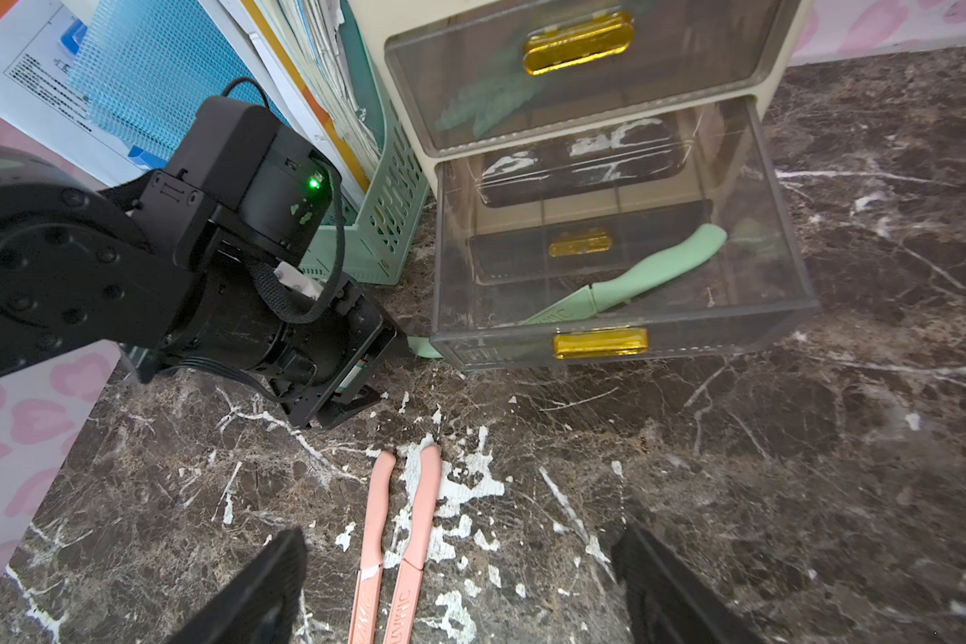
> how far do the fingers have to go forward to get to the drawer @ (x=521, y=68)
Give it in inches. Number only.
6.8
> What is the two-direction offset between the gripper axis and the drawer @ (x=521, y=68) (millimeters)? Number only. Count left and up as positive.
(-31, 117)
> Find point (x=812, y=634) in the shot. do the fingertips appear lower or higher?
higher
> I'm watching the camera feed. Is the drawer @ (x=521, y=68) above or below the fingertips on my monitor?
above
